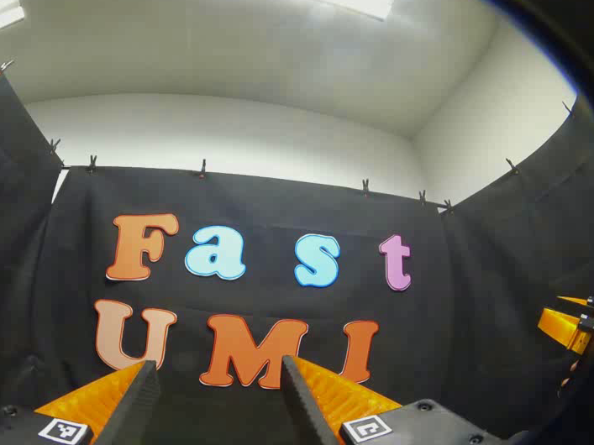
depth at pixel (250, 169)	189 centimeters
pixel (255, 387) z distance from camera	74 centimeters
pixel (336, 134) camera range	224 centimeters
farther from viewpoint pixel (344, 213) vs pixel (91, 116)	pixel (91, 116)
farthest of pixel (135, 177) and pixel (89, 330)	pixel (135, 177)
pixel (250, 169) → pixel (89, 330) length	156 centimeters
